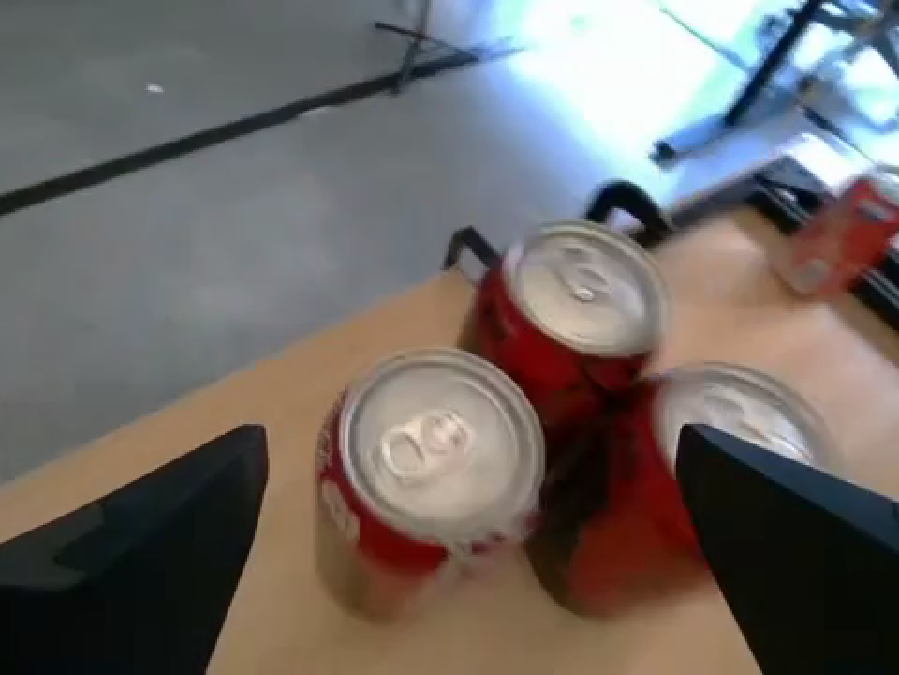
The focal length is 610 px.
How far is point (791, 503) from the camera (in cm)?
7.6
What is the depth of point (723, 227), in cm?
61.9
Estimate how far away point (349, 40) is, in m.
2.126
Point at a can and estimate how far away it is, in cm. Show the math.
Location: (431, 456)
Edges: (356, 383), (475, 569)
Size in the image = sqrt((475 - 356)**2 + (569 - 383)**2) = 221 px
Actual size ~ 6.0 cm
Depth = focal length * actual size / size in the image = 610 * 6.0 / 221 = 16.6 cm
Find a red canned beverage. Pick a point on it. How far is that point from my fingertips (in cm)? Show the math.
Where the fingertips would meet: at (466, 450), depth ~ 11.0 cm
Red canned beverage: at (840, 244), depth ~ 52.8 cm
Forward = object depth - fingertip depth = 52.8 - 11.0 = 41.8 cm
Right of the fingertips ~ 36.8 cm
Down from the fingertips ~ -10.6 cm
Straight-line distance = sqrt(forward**2 + right**2 + down**2) = sqrt(41.8**2 + 36.8**2 + (-10.6)**2) = 56.7 cm
